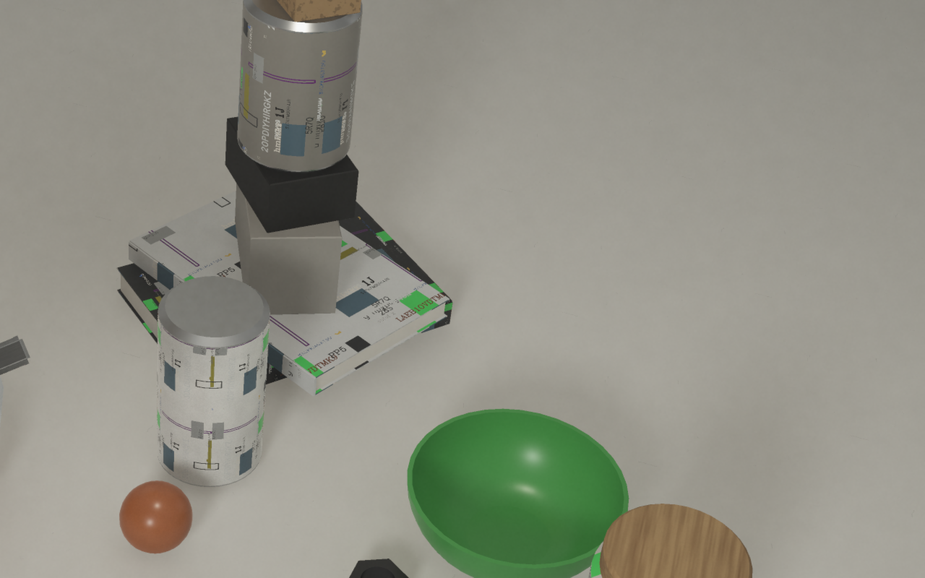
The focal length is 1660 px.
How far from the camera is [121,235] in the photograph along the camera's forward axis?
48.44 inches

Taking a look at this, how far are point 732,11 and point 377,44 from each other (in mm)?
369

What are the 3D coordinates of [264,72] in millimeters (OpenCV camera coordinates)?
(-123, -134, 1027)

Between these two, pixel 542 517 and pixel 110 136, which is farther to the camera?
pixel 110 136

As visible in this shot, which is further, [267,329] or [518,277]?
[518,277]

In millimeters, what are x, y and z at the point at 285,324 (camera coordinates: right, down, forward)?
(-118, 24, 1114)

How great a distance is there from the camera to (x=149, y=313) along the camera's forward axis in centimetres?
114.2

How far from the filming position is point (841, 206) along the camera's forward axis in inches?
54.19

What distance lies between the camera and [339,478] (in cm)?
105.8

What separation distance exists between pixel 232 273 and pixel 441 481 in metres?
0.23

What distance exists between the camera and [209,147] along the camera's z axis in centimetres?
133.5

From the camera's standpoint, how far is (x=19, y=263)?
1190mm

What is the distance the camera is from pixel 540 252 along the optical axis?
1.27 m

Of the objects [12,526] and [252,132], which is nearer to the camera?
[12,526]

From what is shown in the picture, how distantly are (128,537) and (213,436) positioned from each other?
0.261 ft

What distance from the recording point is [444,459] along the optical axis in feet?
3.42

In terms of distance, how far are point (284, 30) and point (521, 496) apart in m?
0.33
